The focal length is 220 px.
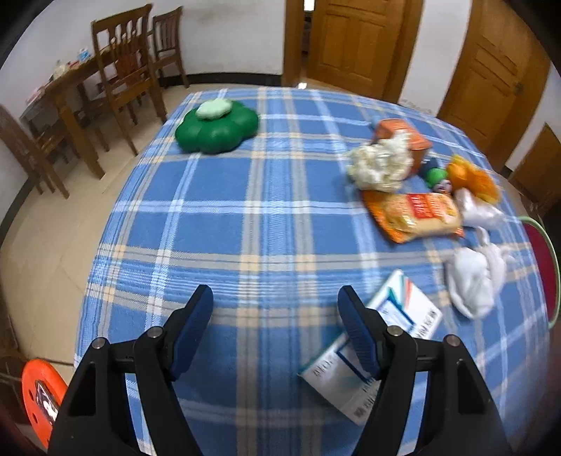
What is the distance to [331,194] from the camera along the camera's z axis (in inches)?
7.09

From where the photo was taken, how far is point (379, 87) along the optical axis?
1.437 metres

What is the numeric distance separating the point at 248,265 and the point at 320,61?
2195 millimetres

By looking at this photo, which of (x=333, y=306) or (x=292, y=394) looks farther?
(x=333, y=306)

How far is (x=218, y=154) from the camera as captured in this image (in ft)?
0.674

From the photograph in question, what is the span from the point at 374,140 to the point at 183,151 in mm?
204

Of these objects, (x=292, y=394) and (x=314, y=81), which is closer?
(x=292, y=394)

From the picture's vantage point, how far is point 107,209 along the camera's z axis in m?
0.883

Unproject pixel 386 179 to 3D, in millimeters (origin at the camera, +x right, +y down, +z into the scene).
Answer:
(80, -39, 143)

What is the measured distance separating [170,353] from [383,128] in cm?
23.2

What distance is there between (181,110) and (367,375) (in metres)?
0.378

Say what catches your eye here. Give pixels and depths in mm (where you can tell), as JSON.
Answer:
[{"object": "white-and-blue carton", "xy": [343, 374], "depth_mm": 99}, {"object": "orange box", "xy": [415, 138], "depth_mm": 167}, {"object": "white crumpled tissue", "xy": [473, 276]}, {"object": "orange snack packet", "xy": [414, 214], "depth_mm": 147}, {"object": "blue plaid tablecloth", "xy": [280, 218], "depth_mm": 166}, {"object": "cream paper wad", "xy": [380, 164], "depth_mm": 134}]

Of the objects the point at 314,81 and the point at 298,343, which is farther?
the point at 314,81

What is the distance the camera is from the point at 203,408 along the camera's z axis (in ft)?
0.306

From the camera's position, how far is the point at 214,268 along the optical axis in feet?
0.470

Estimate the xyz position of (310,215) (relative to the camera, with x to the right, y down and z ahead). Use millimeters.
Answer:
(25, -13, 168)

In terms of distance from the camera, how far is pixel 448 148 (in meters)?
0.248

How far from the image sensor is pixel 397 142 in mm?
135
